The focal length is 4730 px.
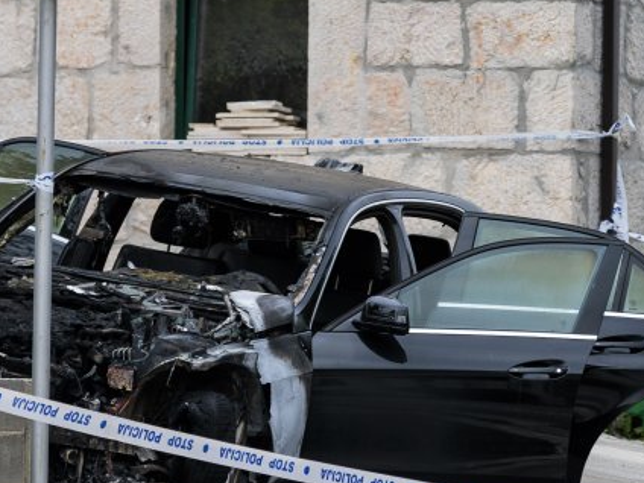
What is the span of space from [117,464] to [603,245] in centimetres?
297

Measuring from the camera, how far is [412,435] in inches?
831

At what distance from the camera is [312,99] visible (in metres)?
31.9

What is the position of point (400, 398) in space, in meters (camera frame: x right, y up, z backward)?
(0.35, -0.70, -21.13)

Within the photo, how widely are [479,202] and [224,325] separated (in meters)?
10.5

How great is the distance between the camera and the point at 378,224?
23.0 metres

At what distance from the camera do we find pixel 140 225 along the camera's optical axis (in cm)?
2297

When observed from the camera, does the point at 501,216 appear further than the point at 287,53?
No

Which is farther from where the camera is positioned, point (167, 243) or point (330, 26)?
point (330, 26)

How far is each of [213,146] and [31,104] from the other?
83.7 inches

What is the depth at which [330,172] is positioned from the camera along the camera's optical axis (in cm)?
2391

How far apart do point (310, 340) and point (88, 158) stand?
14.0 feet

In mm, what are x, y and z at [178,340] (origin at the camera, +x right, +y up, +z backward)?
(-616, -427, -20308)

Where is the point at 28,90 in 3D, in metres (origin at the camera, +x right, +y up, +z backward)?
(-2.07, 1.07, -33.39)

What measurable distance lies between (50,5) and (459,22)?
46.3ft

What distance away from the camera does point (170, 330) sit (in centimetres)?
2056

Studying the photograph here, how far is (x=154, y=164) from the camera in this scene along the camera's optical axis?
2294cm

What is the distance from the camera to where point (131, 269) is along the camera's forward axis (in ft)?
72.1

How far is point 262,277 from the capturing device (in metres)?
21.6

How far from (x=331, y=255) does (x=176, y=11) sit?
11.8 m

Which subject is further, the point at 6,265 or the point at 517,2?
the point at 517,2
